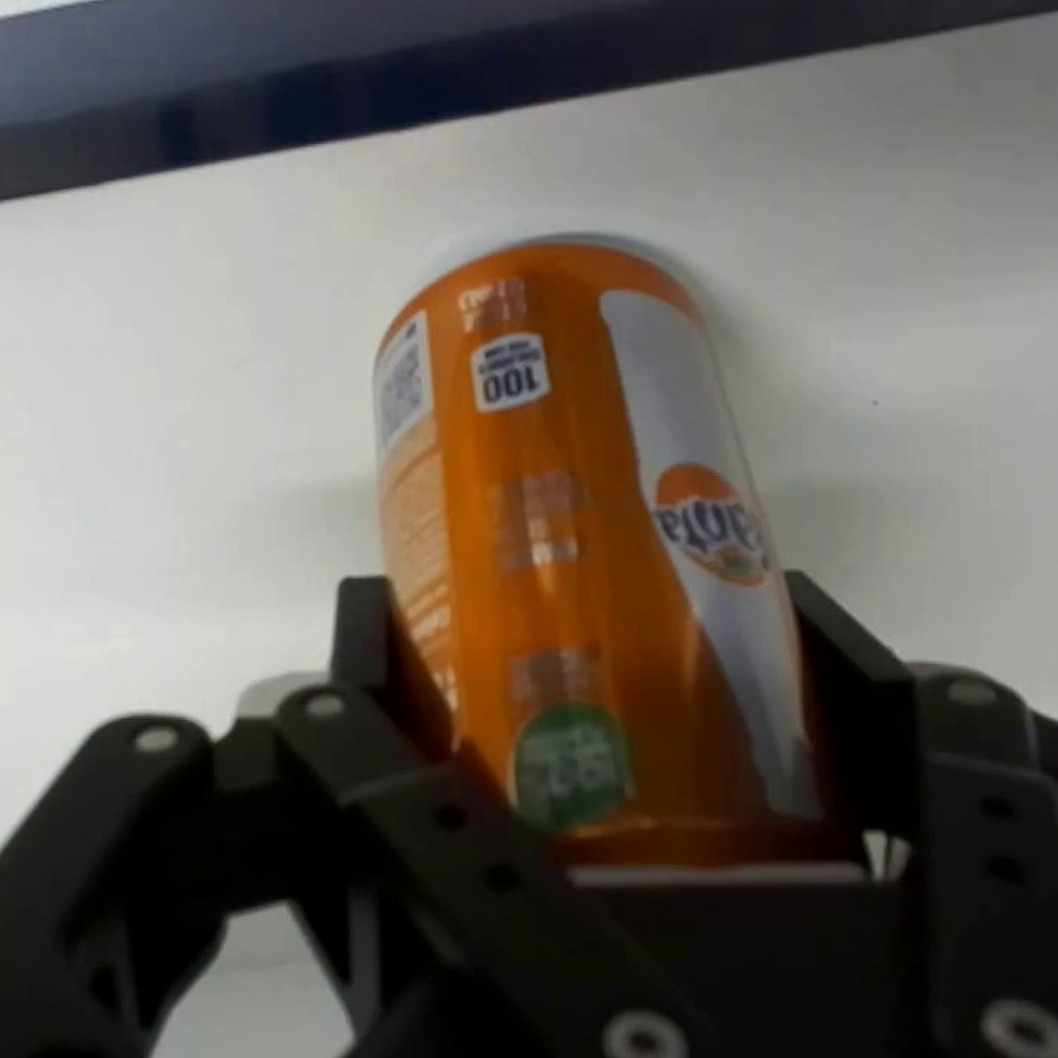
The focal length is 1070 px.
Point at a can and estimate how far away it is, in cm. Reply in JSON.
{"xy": [598, 634], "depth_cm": 12.7}
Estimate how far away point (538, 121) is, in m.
0.16
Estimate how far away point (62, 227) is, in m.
0.17
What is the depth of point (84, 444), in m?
0.20
